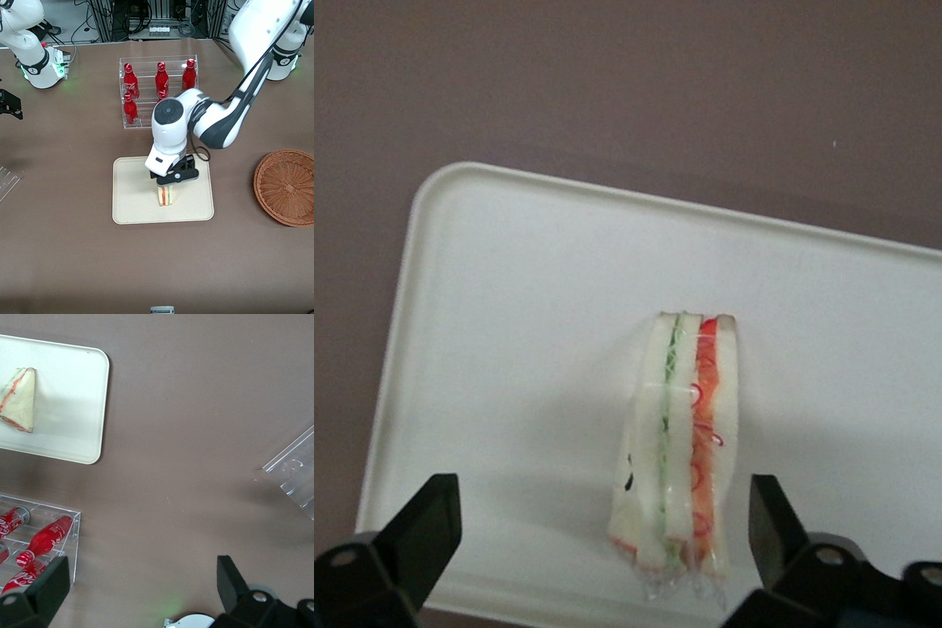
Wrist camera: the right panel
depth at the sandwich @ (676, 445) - 24.7 cm
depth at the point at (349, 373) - 31.7 cm
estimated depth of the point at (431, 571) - 13.1 cm
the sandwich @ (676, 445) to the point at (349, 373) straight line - 20.9 cm
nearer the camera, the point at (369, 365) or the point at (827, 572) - the point at (827, 572)
